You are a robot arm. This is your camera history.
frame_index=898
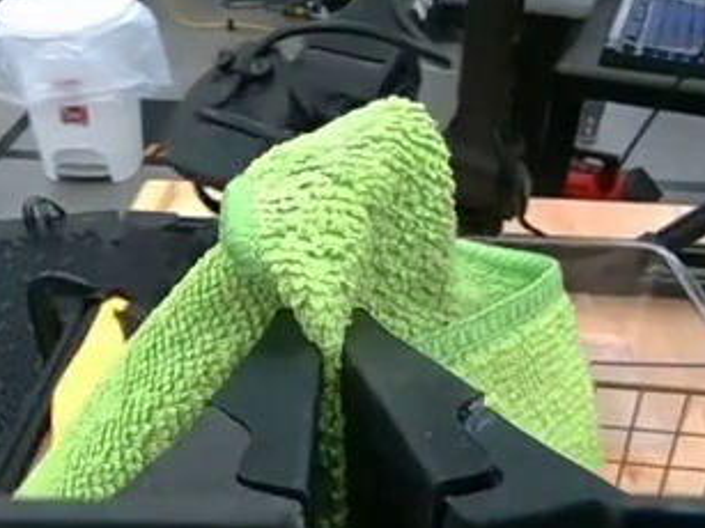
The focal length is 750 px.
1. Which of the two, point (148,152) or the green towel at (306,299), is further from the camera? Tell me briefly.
point (148,152)
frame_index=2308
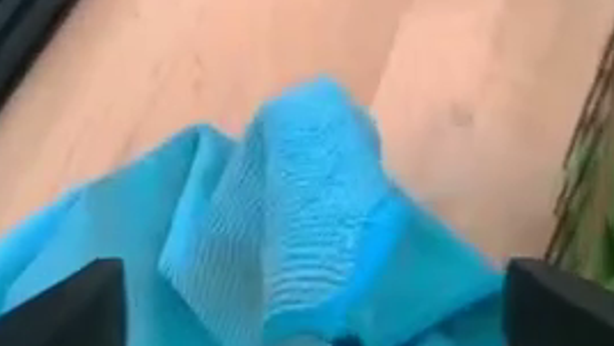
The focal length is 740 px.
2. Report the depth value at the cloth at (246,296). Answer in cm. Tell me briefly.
24.1 centimetres, roughly.
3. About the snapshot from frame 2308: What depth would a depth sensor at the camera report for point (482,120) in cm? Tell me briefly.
That's 35.1 centimetres.
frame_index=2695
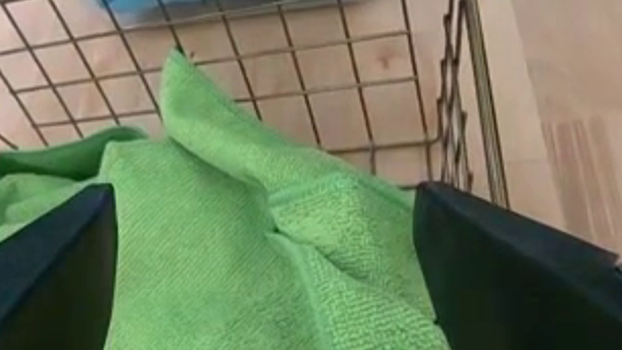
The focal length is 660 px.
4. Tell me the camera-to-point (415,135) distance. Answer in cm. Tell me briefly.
36.2 centimetres, roughly.
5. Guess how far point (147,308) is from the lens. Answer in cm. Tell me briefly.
That's 28.5 centimetres.
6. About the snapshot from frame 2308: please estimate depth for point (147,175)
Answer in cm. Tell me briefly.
Close to 27.3 centimetres.
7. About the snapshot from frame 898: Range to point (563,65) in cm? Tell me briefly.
Close to 111.4 centimetres.
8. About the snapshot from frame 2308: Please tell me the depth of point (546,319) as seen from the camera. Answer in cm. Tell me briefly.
It's roughly 9.6 centimetres from the lens.
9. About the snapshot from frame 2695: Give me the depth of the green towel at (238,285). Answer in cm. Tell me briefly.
Estimated at 29.0 centimetres.
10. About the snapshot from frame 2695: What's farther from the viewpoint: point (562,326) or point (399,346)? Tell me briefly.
Point (399,346) is further.
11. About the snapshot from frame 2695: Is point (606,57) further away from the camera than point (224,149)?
yes
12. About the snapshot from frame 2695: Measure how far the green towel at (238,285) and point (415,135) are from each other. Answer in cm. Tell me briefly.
It comes to 13.2 centimetres.
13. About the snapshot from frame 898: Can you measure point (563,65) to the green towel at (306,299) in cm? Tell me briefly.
They're about 110.1 centimetres apart.
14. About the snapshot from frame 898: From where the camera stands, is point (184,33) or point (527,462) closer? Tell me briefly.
Point (527,462), I think.
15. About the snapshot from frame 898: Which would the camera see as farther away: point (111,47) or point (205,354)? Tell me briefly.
Point (111,47) is the more distant one.
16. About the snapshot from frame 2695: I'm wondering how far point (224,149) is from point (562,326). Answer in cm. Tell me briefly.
23.1 centimetres
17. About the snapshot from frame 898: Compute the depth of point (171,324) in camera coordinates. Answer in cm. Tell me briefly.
The camera is 10.9 centimetres from point (171,324).
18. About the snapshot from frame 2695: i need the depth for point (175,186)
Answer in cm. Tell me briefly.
It's 30.5 centimetres away.
